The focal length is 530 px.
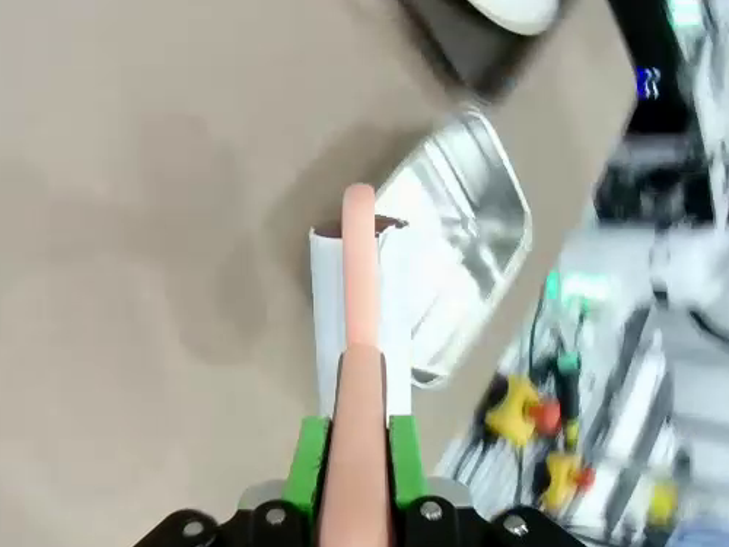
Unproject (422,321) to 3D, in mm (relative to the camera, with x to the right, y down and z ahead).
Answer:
(39, 32, 354)

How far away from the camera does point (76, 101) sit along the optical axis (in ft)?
0.79

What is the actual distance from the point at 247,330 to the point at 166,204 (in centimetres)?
9.0

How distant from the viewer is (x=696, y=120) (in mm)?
1479

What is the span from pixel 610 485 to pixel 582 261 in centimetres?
52.4

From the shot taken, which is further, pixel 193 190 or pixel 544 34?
pixel 544 34

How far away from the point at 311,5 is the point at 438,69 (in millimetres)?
131

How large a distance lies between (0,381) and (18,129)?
0.13 metres

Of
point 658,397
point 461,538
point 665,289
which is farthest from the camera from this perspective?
point 658,397

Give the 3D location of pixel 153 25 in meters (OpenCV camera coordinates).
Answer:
(-0.120, -0.145, 0.267)

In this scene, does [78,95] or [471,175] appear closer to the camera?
[78,95]

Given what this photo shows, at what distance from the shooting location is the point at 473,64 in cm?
44.7

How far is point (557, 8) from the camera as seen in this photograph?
517 mm

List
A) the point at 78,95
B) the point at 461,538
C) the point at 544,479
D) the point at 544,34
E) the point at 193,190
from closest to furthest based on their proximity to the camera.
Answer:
1. the point at 461,538
2. the point at 78,95
3. the point at 193,190
4. the point at 544,34
5. the point at 544,479

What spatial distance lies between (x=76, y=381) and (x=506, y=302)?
0.38 m

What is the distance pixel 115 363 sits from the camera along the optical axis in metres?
0.26

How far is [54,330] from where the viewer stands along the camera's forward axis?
0.24m

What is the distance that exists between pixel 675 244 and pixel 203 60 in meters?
0.71

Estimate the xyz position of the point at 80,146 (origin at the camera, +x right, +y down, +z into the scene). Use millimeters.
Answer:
(-148, -69, 245)

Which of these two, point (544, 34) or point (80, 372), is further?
point (544, 34)

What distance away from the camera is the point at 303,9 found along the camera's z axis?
1.095 ft

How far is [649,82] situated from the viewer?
149.6 centimetres

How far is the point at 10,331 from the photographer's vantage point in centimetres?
22.2
